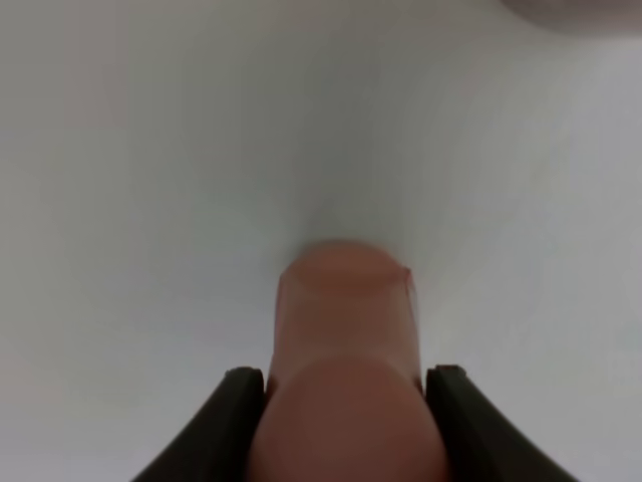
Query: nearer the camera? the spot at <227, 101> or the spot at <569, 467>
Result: The spot at <227, 101>
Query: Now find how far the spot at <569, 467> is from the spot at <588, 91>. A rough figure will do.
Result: 4 inches
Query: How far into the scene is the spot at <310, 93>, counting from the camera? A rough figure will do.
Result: 6 inches
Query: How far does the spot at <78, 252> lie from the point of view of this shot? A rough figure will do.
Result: 7 inches
